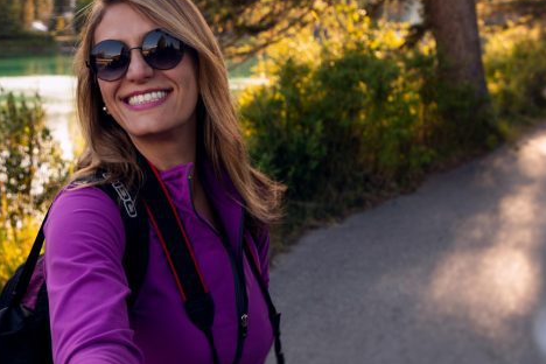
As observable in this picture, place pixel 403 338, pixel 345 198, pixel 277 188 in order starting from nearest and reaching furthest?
1. pixel 277 188
2. pixel 403 338
3. pixel 345 198

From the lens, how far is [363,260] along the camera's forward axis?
6564 millimetres

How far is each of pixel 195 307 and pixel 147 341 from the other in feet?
0.42

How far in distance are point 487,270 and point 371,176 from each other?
3.83 m

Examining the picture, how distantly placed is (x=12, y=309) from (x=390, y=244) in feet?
18.5

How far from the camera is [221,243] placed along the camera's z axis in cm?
164

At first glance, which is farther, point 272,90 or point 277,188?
point 272,90

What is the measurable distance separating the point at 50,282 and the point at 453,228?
4.86 meters

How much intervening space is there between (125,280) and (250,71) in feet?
27.5

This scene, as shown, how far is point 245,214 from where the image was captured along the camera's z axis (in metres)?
1.88

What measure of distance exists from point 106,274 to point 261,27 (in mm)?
8034

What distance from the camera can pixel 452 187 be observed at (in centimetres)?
892

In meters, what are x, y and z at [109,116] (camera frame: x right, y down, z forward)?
(-0.40, -0.16, 1.82)

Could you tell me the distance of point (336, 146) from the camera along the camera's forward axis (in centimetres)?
814

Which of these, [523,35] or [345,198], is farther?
[523,35]

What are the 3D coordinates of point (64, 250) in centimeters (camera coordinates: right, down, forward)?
(-40, 13, 141)

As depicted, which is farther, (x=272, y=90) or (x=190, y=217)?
(x=272, y=90)

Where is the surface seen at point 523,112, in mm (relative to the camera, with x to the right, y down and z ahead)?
(1741, -504, 5626)

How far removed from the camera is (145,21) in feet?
5.42

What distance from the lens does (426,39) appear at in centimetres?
1171

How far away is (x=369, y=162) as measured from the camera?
27.3ft

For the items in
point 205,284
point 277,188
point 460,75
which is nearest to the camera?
point 205,284

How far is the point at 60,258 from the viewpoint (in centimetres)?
140
